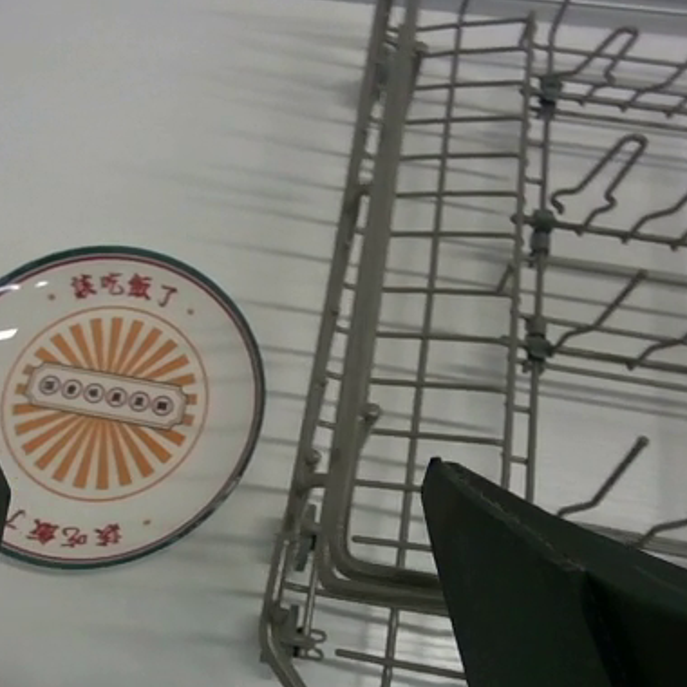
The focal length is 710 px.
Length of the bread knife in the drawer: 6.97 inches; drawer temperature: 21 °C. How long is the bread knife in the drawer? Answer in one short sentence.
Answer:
The bread knife is 6.97 inches long.
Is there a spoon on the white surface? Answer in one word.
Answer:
No
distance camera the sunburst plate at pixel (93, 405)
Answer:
41.9 cm.
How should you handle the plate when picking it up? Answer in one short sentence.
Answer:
Grip it gently but securely by the rim so it doesn't slip or chip.
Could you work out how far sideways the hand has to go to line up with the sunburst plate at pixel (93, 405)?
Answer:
Left: 8.0 cm.
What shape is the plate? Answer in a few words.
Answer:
Round, like a disc
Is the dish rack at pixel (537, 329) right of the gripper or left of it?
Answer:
Right.
